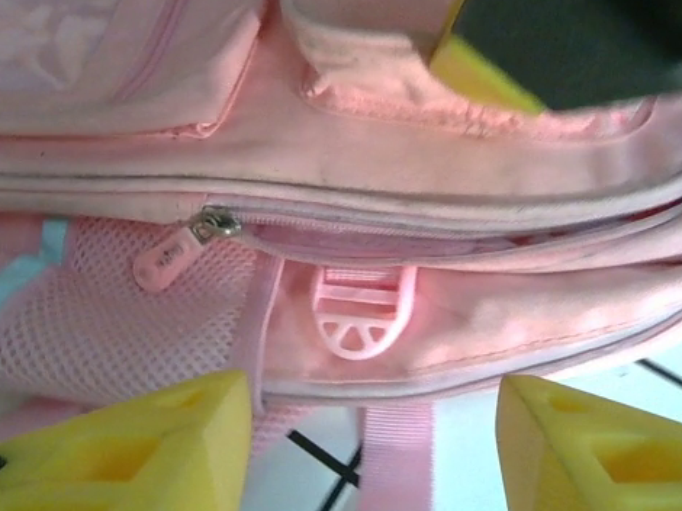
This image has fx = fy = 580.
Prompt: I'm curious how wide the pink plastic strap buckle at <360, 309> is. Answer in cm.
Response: Approx. 3.0cm.

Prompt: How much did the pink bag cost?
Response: The photo doesn't show the bag's price, so I can't tell.

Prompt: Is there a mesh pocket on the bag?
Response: Yes, there is.

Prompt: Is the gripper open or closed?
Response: The gripper is open, with a wide gap between its yellow fingers.

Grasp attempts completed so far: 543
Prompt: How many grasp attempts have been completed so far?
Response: 543 grasp attempts

